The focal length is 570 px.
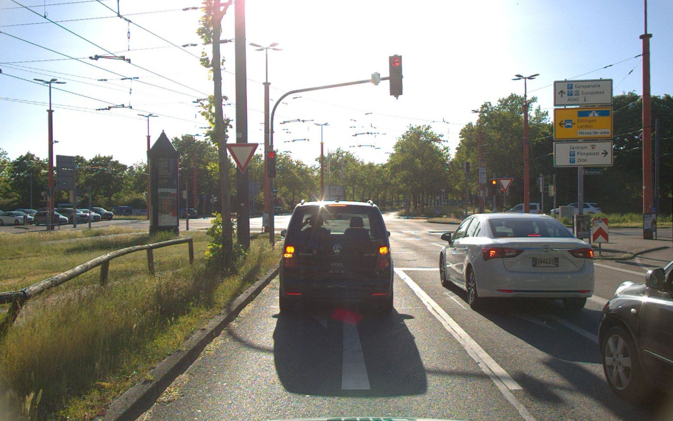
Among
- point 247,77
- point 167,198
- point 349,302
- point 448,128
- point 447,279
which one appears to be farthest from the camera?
point 448,128

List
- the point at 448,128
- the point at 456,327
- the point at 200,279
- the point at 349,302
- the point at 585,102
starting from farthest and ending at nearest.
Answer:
the point at 448,128 > the point at 585,102 > the point at 200,279 > the point at 349,302 > the point at 456,327

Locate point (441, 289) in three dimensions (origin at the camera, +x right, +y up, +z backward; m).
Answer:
(1.92, -1.52, -10.88)

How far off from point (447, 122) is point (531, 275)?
27.2 metres

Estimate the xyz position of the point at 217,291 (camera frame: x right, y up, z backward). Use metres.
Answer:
(-1.95, -1.25, -8.89)

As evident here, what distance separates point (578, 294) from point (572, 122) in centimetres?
1598

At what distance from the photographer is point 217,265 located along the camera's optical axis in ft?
36.8

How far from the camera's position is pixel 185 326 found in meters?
6.58

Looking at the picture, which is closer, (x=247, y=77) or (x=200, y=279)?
(x=200, y=279)

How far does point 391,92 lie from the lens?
16.9m

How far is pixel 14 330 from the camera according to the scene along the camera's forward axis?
4.35 m

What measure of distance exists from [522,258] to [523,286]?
378 mm

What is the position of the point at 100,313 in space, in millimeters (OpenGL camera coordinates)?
(-2454, -1027, -5747)

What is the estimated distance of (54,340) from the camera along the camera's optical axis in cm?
495

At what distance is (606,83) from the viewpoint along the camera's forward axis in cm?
2217

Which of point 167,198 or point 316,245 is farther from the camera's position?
point 167,198

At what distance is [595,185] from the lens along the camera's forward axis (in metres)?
68.6

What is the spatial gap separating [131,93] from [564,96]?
16.9 metres

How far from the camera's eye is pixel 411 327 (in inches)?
295

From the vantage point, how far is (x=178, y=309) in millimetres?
7494

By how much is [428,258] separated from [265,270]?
6.94 meters

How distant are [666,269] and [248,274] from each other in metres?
9.01

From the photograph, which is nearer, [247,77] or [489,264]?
[489,264]
